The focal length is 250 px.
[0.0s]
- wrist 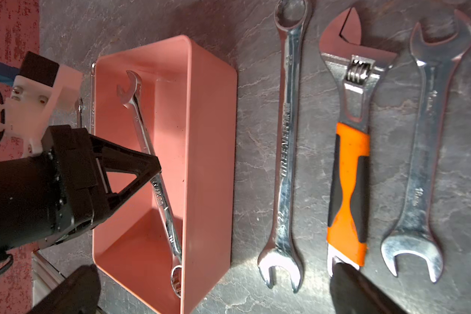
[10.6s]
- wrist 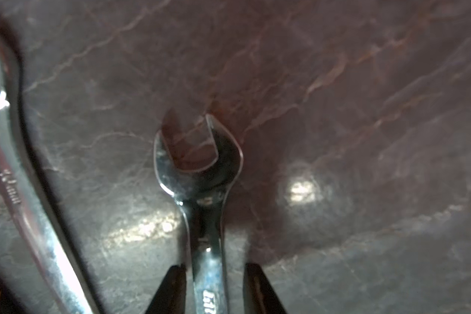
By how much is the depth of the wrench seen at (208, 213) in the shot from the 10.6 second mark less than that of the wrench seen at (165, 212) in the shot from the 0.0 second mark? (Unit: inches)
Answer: 6.7 in
